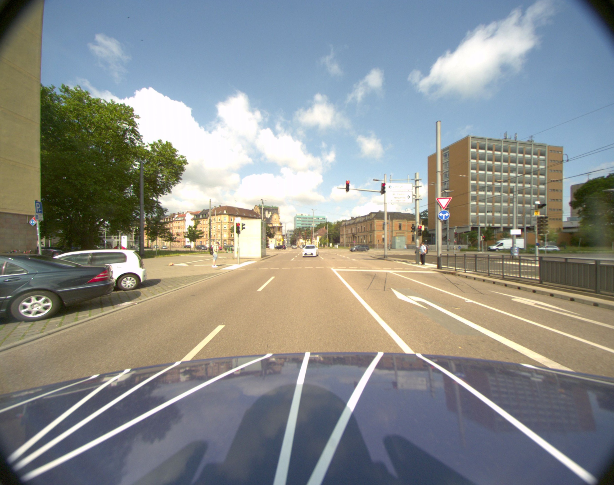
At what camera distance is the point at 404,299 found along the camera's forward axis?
6.41 m

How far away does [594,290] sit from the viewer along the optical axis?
602cm

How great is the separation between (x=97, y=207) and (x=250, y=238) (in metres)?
15.5

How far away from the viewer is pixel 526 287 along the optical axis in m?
7.84

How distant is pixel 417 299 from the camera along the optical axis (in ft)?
21.4

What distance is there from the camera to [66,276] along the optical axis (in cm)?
478

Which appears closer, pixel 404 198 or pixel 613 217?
pixel 404 198

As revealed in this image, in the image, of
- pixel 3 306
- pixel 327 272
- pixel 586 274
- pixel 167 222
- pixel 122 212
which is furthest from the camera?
pixel 167 222

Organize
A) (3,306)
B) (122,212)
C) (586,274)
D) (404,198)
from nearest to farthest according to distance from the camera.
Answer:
(3,306) → (586,274) → (404,198) → (122,212)

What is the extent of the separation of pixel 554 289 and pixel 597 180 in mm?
84978

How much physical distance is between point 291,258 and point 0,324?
19.9 meters

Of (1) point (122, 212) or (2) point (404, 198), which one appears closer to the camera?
(2) point (404, 198)

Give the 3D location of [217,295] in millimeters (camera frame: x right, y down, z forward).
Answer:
(-3032, 1689, 7196)

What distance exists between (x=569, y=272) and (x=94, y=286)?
1308 centimetres

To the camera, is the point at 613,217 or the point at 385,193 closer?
the point at 385,193

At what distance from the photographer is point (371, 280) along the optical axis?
9551 millimetres

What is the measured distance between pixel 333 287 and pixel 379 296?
1.77 metres

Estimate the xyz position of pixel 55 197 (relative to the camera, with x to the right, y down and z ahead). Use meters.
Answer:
(-25.29, -4.69, 21.57)

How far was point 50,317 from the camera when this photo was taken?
14.9 ft

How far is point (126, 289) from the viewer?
736cm

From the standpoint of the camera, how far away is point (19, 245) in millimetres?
12293

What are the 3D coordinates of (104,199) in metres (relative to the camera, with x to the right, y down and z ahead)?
(-19.53, -4.29, 20.65)

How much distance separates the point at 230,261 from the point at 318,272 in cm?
1246
